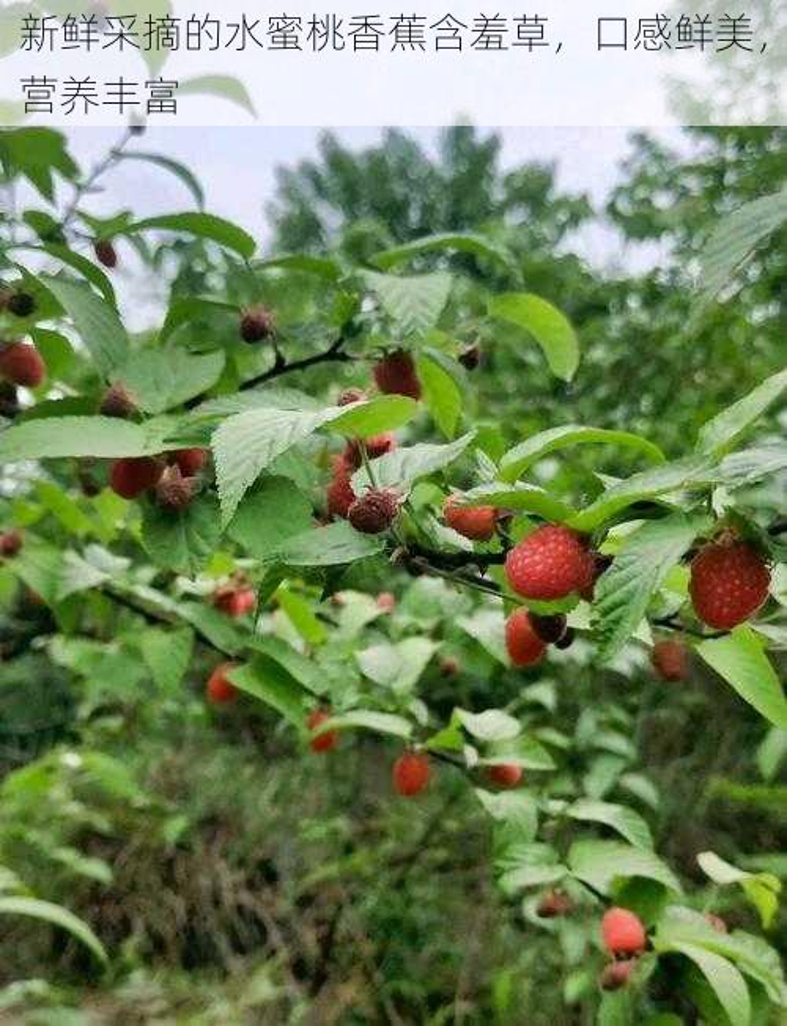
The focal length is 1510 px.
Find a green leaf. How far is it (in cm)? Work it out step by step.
Pixel: (565, 441)
Edge pixels: (501, 460), (657, 446)
Apparent size = √((657 − 501)² + (460 − 446)²) = 157 px
Real size ≈ 3.0 cm
Distance = focal length × real size / apparent size = 1510 × 3.0 / 157 = 28.9 cm
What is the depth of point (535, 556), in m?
0.291
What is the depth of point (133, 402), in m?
0.367
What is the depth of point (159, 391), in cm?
36.6
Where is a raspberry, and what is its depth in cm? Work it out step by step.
Pixel: (727, 584)
Edge pixels: (715, 627), (740, 542)
Apparent size = √((740 − 715)² + (627 − 542)²) = 89 px
Real size ≈ 1.7 cm
Distance = focal length × real size / apparent size = 1510 × 1.7 / 89 = 28.8 cm
